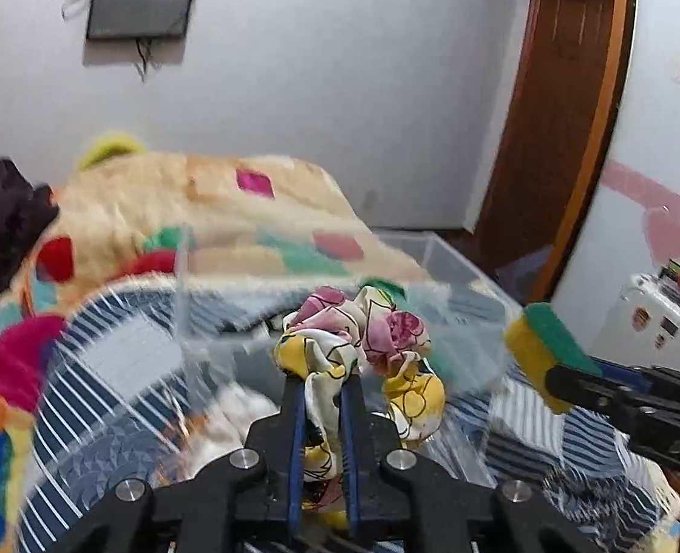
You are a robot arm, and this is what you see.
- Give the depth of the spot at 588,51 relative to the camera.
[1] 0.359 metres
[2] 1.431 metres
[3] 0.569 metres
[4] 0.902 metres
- 2
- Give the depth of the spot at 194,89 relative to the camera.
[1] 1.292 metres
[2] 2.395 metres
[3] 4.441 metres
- 1
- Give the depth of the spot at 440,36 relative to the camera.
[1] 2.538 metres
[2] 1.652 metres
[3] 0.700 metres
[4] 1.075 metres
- 2
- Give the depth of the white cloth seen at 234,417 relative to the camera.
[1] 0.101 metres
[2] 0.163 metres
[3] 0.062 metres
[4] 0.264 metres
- 2
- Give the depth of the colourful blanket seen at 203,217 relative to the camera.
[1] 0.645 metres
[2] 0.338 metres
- 1
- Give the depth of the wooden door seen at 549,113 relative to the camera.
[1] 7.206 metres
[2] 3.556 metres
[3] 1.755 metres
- 3
